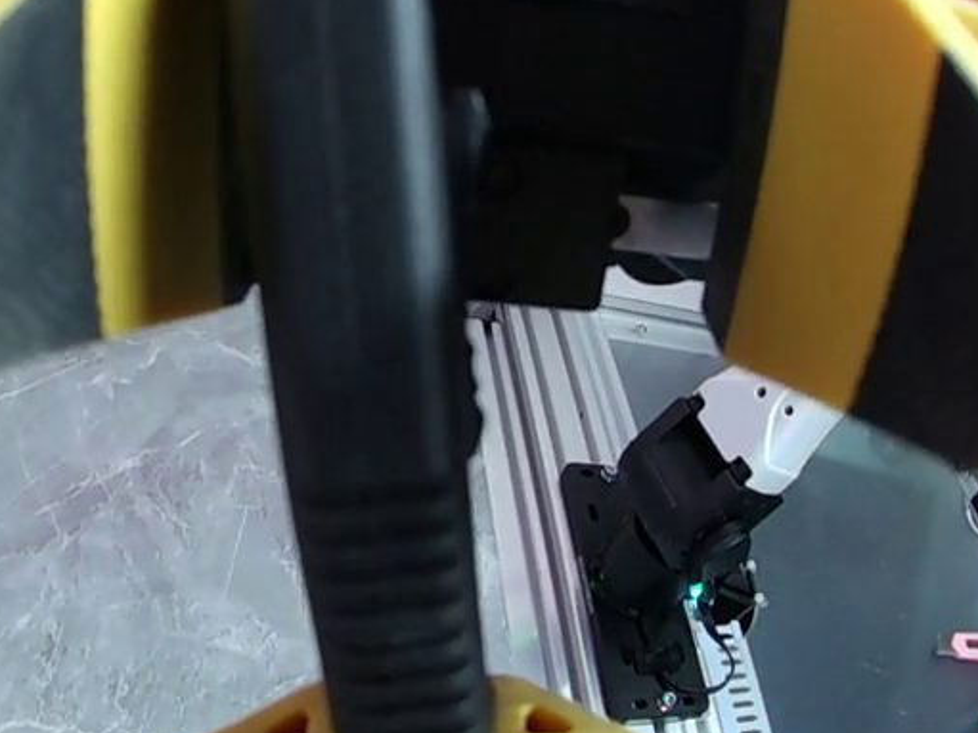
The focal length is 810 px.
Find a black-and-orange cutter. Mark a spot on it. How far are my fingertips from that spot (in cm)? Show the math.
Where the fingertips would meet: pixel (448, 711), depth ~ 9.0 cm
Black-and-orange cutter: pixel (353, 291), depth ~ 5.6 cm
Forward = object depth - fingertip depth = 5.6 - 9.0 = -3.4 cm
Right of the fingertips ~ -0.8 cm
Down from the fingertips ~ -5.0 cm
Straight-line distance = sqrt(forward**2 + right**2 + down**2) = sqrt((-3.4)**2 + (-0.8)**2 + (-5.0)**2) = 6.1 cm
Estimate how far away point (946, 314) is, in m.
0.05
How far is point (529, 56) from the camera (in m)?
0.10
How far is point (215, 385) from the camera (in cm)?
53.9
